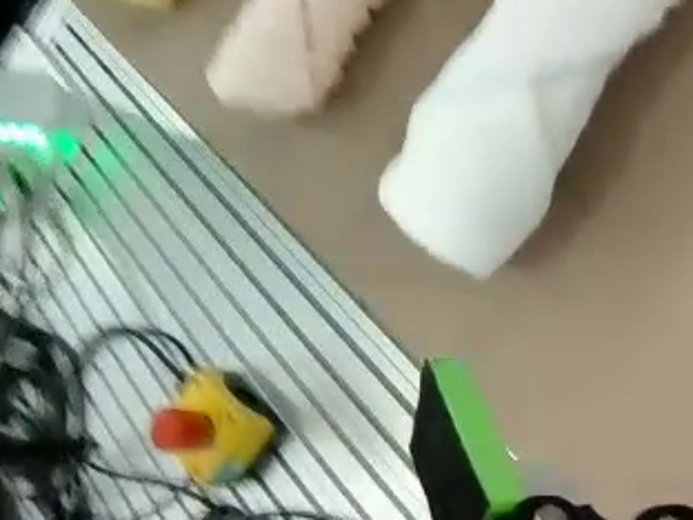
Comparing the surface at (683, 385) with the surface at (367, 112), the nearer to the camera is the surface at (683, 385).
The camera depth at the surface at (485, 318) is forty-three centimetres.
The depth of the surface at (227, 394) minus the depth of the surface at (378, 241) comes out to nineteen centimetres.
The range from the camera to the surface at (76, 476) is eighty-two centimetres.
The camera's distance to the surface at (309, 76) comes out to forty-six centimetres.
